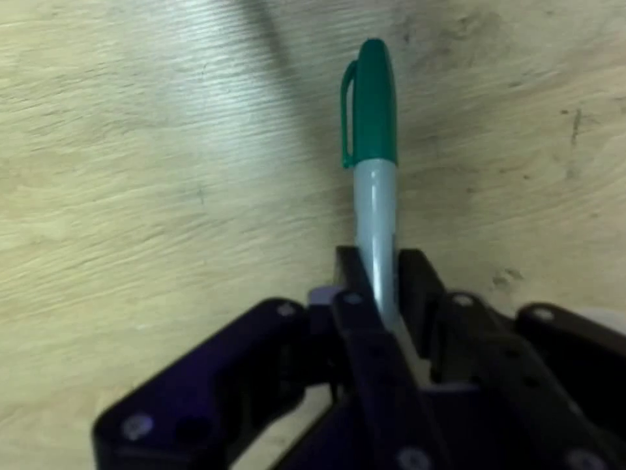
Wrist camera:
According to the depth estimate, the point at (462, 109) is 30.7 centimetres from the camera.
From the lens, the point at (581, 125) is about 31.0 centimetres away.
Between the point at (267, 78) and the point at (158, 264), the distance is 14.1 centimetres.
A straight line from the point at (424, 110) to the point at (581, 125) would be 9.7 centimetres long.
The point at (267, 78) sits 30.2 centimetres from the camera.
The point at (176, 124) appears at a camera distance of 30.4 centimetres.
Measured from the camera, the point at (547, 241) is 31.7 centimetres away.
